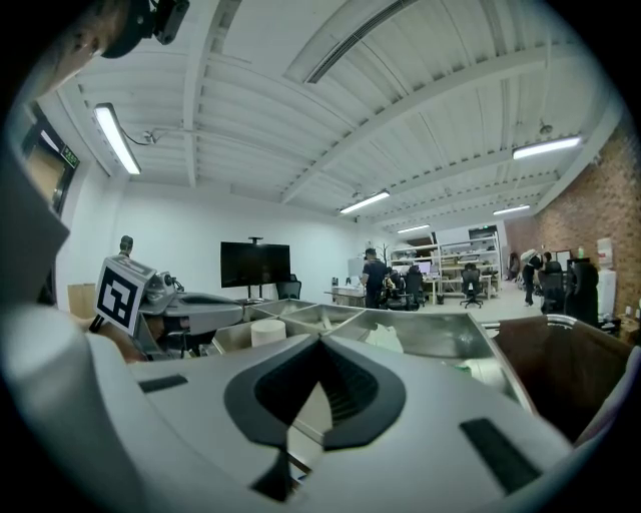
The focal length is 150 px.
> which one closer to camera, the spot at pixel (408,306) or the spot at pixel (398,298)? Tell me briefly.
Going with the spot at pixel (408,306).
> How far is the spot at pixel (379,181) from where the picture was taken? Tell me briefly.
It's roughly 9.2 ft from the lens.
> Looking at this photo, what's the depth of the spot at pixel (371,170)? Tell me briefly.
I'd say 8.1 ft.
> Tell me if the spot at pixel (394,153) is nearer to the camera than 10 ft.
Yep.
> Check which of the spot at pixel (223,307) and the spot at pixel (247,317) is farther from the camera. Tell me briefly.
The spot at pixel (247,317) is the more distant one.
